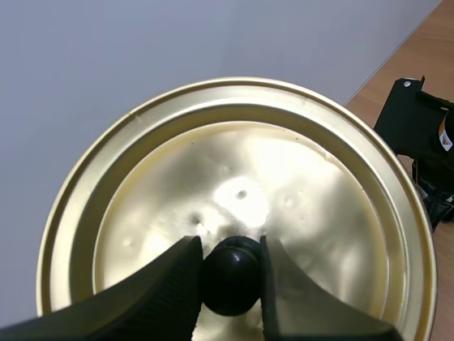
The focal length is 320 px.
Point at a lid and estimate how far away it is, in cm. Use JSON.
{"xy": [219, 158], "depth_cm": 15.1}
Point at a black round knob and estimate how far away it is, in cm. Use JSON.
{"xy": [229, 278], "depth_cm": 11.4}
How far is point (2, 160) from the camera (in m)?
0.241
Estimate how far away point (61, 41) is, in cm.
23.0
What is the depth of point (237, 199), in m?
0.149
